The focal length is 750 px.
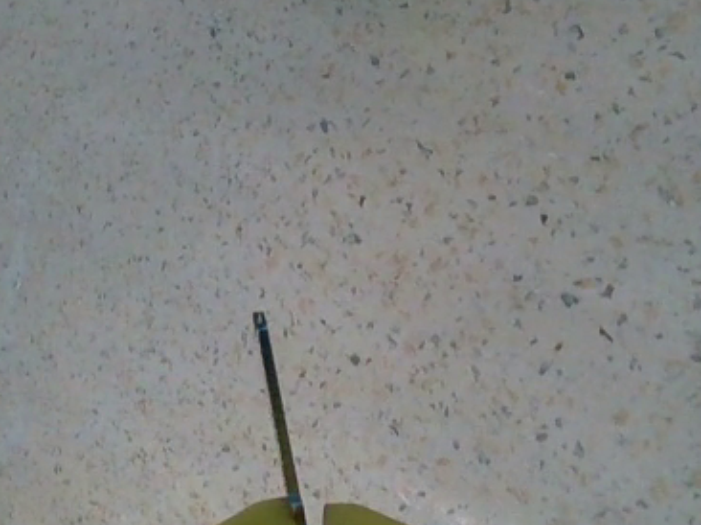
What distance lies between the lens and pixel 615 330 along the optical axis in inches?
7.01

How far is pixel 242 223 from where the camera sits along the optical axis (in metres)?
0.27

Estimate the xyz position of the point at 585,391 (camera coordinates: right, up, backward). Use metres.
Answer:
(0.056, -0.031, -0.183)

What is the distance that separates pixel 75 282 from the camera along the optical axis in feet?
1.12

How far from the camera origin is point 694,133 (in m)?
0.17

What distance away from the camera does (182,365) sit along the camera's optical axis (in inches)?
11.27

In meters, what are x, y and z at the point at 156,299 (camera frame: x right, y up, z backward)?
(-0.079, -0.015, -0.299)

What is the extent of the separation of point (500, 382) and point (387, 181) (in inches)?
2.64

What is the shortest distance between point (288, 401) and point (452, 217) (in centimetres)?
8.6

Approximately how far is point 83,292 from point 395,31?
7.69 inches

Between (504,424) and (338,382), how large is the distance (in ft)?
0.19

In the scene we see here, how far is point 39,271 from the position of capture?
0.37m

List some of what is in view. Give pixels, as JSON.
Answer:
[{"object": "key", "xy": [282, 422]}]

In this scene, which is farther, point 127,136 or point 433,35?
point 127,136

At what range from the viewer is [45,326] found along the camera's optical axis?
0.36 metres

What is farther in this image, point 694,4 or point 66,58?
point 66,58

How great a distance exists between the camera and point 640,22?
17.6 centimetres

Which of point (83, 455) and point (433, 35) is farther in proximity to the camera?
point (83, 455)
